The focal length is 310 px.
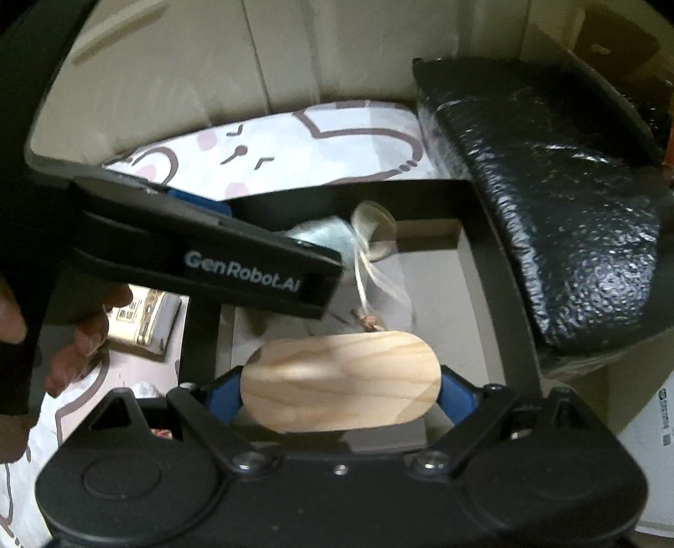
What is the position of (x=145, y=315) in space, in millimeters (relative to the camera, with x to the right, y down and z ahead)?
(-163, 18, 222)

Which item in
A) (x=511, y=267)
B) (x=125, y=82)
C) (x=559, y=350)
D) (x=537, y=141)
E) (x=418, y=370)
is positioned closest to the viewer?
(x=418, y=370)

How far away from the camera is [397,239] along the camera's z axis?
0.27 meters

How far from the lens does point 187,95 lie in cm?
32.9

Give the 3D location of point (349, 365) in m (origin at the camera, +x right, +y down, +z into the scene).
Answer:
(0.002, 0.029, 0.123)

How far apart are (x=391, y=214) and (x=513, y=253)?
3.96 inches

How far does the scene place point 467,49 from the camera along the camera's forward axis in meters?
0.29

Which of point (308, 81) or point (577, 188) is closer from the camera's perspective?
point (577, 188)

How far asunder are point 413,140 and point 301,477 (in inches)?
14.41

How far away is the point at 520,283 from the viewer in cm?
17.3

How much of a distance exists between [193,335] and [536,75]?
439mm

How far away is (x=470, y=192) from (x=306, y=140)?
0.703ft

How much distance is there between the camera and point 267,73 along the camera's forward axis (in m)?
0.33

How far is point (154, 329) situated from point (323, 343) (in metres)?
0.17

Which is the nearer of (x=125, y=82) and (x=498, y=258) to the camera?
(x=498, y=258)

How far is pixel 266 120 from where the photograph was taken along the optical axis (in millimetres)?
362

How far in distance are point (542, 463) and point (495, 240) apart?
0.17m

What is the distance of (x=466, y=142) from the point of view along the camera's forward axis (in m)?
0.22

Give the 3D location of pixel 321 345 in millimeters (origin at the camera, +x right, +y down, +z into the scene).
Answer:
(-9, 22, 129)

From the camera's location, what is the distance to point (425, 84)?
0.27 meters

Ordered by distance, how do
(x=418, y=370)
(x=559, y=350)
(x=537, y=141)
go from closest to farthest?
1. (x=418, y=370)
2. (x=559, y=350)
3. (x=537, y=141)

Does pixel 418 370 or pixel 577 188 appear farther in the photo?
pixel 577 188

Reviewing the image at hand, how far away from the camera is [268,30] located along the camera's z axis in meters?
0.27
